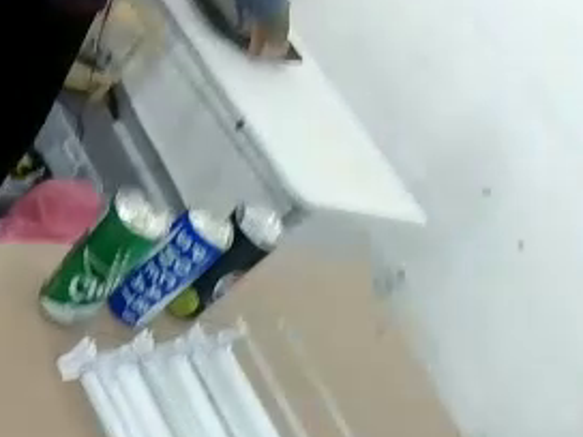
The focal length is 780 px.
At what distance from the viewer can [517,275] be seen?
6.686ft

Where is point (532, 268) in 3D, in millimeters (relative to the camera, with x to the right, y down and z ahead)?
(647, 118, 2022)

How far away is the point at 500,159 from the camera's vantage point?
2.098 metres

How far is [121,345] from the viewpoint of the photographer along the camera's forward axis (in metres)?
0.703

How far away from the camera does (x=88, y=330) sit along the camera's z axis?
680 mm

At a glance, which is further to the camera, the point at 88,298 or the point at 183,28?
the point at 183,28

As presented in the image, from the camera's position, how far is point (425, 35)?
2250 millimetres

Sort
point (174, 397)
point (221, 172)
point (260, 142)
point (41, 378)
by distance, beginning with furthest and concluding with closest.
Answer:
point (221, 172) → point (260, 142) → point (174, 397) → point (41, 378)

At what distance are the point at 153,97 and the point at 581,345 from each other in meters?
1.616

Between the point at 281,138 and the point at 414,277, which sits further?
the point at 414,277

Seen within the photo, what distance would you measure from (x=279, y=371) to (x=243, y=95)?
2.109 feet

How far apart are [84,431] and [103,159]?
77.90 inches

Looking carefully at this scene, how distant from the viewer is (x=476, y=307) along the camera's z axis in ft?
6.853

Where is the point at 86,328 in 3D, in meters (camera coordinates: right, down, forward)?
(-0.184, 0.098, 0.680)

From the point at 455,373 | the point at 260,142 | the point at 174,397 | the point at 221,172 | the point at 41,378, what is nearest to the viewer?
the point at 41,378

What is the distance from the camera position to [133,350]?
680mm

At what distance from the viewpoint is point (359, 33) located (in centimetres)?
236.6

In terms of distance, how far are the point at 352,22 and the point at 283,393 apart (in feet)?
5.699

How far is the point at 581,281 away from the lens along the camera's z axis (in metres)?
1.945

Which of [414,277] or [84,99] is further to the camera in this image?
[84,99]

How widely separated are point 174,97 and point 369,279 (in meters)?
1.558

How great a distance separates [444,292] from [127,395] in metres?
1.599

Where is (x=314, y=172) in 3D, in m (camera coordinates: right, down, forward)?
(0.041, -0.083, 1.395)
